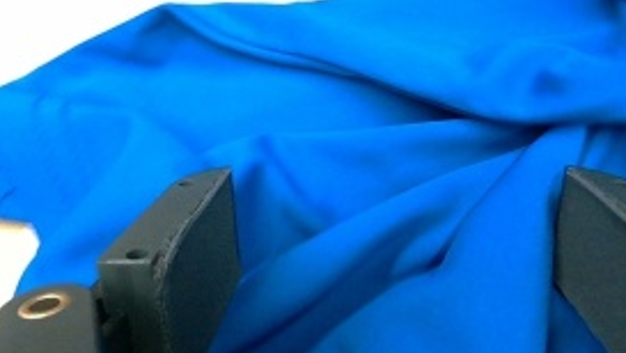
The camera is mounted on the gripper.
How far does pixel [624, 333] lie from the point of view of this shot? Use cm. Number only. 7.3
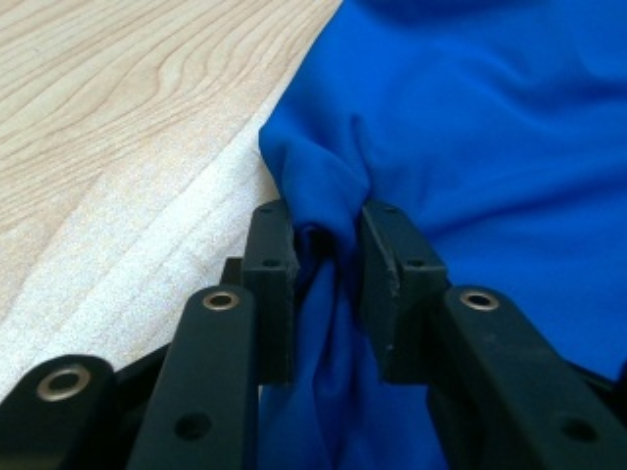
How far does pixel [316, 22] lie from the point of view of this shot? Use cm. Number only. 16.5
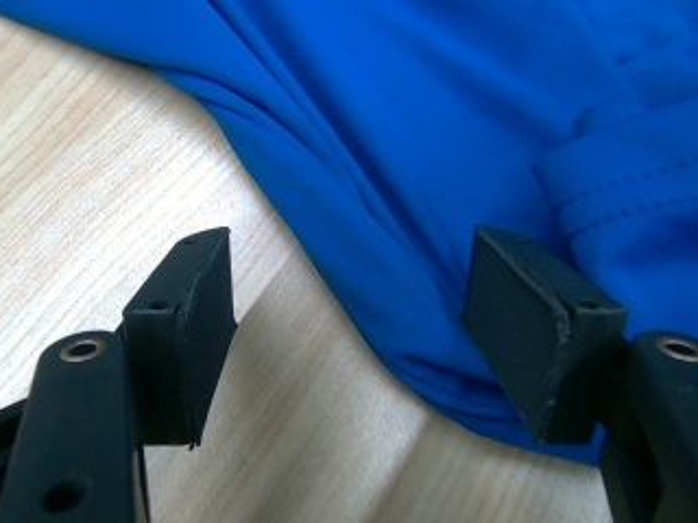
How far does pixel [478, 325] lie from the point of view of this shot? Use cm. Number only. 9.5
